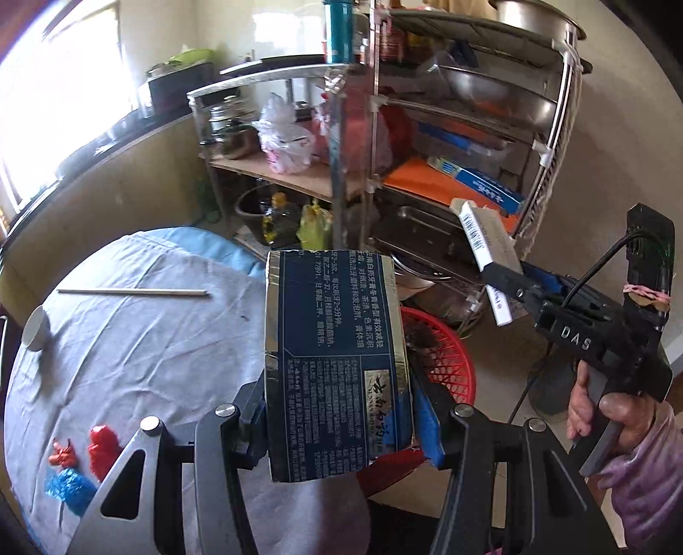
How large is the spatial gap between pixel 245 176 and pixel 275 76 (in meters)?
0.76

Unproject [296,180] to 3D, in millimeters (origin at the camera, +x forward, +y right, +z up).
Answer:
(627, -116, 292)

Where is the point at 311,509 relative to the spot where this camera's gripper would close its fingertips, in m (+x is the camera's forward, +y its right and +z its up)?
(0.062, -0.029, -0.180)

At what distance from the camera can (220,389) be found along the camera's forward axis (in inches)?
10.96

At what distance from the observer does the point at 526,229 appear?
371 millimetres

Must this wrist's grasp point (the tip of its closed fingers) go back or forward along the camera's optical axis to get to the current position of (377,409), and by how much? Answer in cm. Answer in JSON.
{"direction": "back", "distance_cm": 4.0}

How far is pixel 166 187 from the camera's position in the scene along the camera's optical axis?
118.6 centimetres

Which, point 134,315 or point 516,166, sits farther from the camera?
point 516,166

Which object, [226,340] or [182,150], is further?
[182,150]

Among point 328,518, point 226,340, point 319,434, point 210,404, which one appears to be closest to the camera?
point 319,434

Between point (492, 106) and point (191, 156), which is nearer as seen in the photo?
point (492, 106)

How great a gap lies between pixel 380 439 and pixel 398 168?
591 mm

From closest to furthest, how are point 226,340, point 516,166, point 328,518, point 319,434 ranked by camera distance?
point 319,434 < point 328,518 < point 226,340 < point 516,166

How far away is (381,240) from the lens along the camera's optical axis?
62.5cm

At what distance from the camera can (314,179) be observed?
625 millimetres

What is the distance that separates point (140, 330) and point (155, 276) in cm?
11.8

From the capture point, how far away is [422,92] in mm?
487

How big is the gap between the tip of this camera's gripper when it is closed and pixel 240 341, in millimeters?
232

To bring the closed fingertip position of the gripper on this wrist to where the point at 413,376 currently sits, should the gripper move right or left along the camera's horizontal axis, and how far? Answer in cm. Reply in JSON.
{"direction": "right", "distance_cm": 2.9}

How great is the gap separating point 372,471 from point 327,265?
0.31m

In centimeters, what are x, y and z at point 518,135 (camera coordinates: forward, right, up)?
(27.8, 27.3, 24.3)

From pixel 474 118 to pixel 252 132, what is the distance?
0.73 metres

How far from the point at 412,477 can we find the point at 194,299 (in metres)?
0.82

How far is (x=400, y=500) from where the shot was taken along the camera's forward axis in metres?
0.63

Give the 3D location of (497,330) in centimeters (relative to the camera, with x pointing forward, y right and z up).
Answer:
(97.0, 67.0, -15.7)

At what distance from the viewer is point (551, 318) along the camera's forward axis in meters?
0.12

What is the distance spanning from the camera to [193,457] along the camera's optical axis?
0.06 meters
